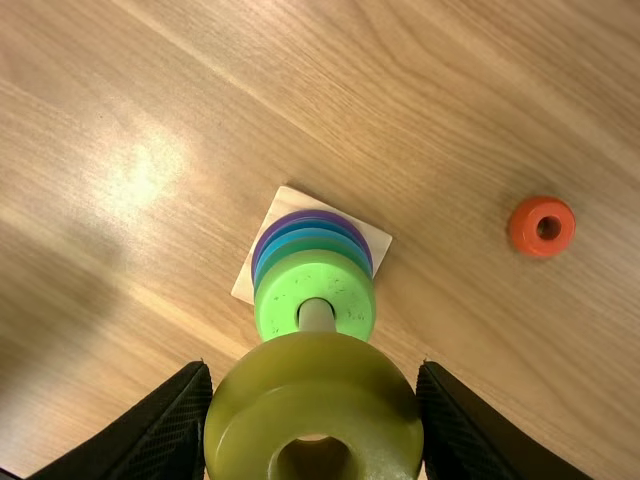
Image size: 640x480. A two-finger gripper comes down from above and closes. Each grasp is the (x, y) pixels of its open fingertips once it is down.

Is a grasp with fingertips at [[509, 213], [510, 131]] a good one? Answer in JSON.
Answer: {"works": false, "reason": "finger_hits_object"}

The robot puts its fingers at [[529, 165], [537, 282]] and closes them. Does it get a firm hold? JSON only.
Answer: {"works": true}

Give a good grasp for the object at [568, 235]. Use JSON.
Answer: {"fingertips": [[523, 267], [547, 181]]}

